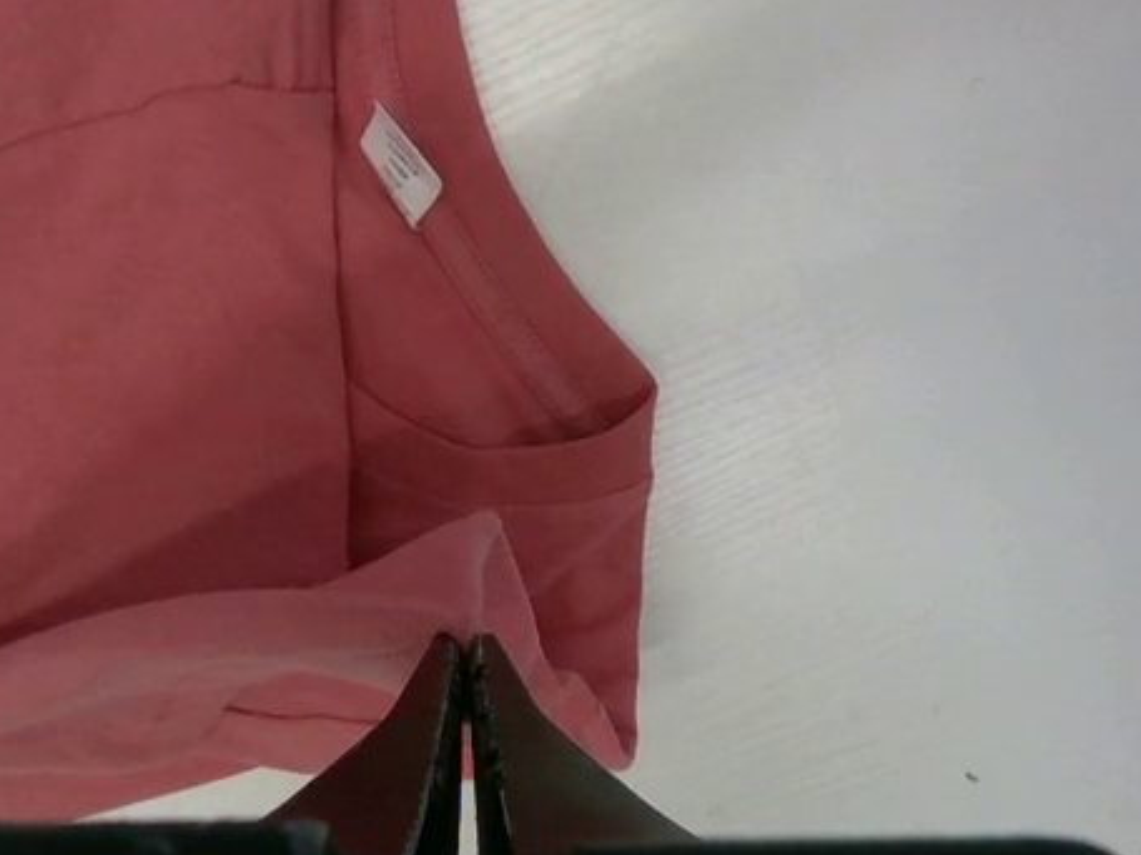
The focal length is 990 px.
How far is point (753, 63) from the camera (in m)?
0.259
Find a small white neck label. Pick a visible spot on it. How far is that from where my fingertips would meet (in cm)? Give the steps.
Where the fingertips would meet: pixel (469, 633), depth: about 14.9 cm
Small white neck label: pixel (399, 166), depth: about 26.3 cm
Forward = object depth - fingertip depth = 26.3 - 14.9 = 11.4 cm
Right of the fingertips: about -2.0 cm
Down from the fingertips: about -11.1 cm
Straight-line distance = sqrt(forward^2 + right^2 + down^2) = sqrt(11.4^2 + (-2.0)^2 + (-11.1)^2) = 16.0 cm
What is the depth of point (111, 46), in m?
0.253
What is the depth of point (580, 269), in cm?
27.6
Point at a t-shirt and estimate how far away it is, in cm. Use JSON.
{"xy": [134, 367], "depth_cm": 28.1}
